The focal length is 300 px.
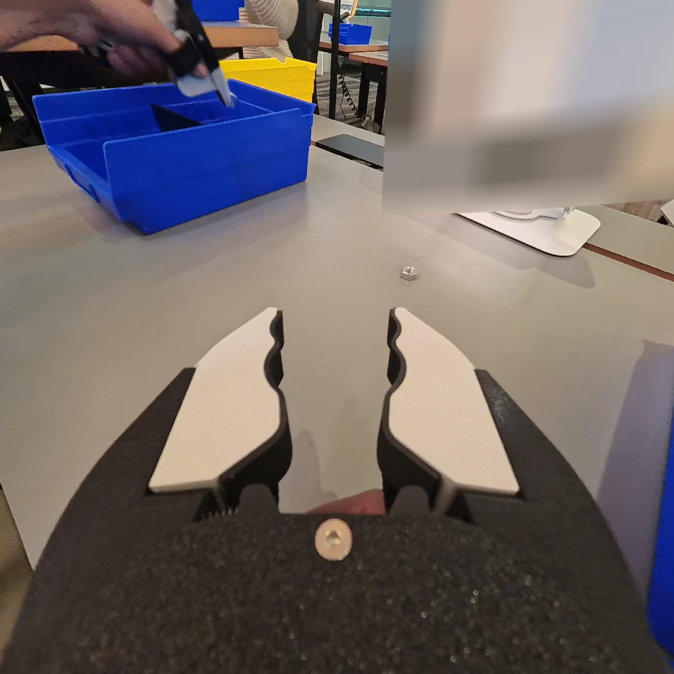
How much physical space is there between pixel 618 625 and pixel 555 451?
0.098 ft

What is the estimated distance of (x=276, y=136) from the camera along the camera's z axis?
39.9 centimetres

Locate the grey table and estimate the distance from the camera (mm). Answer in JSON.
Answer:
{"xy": [136, 324], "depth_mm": 266}

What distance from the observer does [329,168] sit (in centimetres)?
53.3

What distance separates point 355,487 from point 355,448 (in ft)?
0.08

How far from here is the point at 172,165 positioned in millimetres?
326

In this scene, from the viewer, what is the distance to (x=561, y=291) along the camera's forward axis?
0.33m

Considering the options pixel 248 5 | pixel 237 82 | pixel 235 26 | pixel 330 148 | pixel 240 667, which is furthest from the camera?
pixel 248 5

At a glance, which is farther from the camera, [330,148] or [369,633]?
[330,148]

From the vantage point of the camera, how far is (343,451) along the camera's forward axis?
7.96 inches

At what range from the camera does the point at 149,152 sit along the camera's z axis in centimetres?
30.2

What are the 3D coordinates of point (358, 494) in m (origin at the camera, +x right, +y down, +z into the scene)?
(0.013, 0.097, 0.186)

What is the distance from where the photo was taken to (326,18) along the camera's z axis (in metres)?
3.25

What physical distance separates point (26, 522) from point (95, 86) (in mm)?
781

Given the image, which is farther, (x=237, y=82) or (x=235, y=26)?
(x=235, y=26)

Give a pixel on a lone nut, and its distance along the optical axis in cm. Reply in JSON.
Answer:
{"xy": [408, 273], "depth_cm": 33.6}

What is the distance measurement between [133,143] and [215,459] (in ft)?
1.16

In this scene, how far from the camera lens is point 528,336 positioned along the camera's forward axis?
284 millimetres

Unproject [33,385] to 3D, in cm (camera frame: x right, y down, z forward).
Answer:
(-22.3, 3.6, 22.1)
